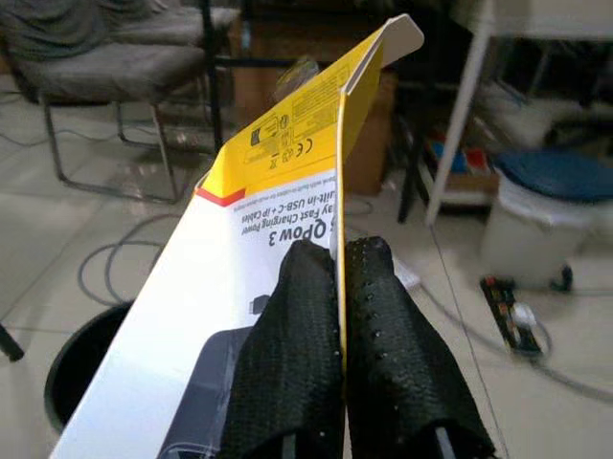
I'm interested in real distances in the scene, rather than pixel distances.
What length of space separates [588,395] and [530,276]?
0.978 feet

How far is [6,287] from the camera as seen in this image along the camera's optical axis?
100.1 centimetres

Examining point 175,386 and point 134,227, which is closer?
point 175,386

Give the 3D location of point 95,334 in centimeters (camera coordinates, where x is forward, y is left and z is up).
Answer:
(61.7, 33.9, -17.6)

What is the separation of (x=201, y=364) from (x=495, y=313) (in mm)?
994

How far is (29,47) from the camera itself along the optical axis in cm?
114.0

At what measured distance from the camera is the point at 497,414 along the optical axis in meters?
0.782

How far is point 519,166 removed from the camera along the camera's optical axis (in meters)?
0.945

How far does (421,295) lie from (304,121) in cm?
94.8

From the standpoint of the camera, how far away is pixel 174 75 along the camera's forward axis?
119.1 centimetres

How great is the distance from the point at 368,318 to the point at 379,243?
0.032m

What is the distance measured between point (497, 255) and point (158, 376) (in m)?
1.082

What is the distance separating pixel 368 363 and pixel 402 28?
98mm

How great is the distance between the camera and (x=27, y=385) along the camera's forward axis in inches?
31.63

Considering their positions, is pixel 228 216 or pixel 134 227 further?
pixel 134 227

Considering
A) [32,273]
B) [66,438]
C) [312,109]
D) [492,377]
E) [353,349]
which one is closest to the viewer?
[353,349]

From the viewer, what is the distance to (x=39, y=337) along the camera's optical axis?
2.918ft

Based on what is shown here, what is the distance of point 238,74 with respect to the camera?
1182 millimetres

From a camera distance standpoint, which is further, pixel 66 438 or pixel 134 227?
pixel 134 227

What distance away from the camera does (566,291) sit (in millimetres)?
1032

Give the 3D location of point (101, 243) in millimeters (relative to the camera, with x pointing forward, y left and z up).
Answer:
(1143, 611, -57)

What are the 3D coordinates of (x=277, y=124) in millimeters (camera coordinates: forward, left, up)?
(160, 13, 41)

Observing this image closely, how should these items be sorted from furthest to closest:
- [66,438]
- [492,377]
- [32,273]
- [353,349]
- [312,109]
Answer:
[32,273]
[492,377]
[312,109]
[66,438]
[353,349]
